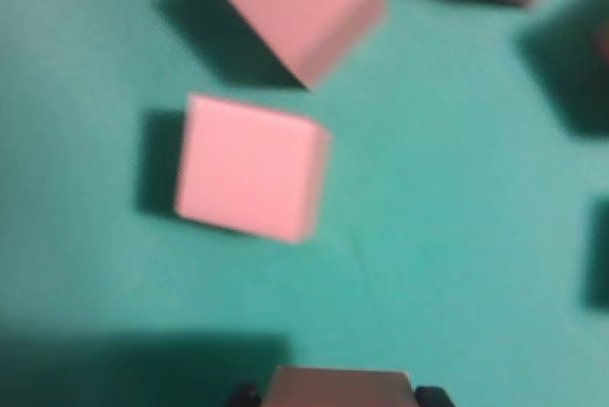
Query: What's the minimum gripper opening that fits around the cube at (252, 161)?
Result: About 37 millimetres.
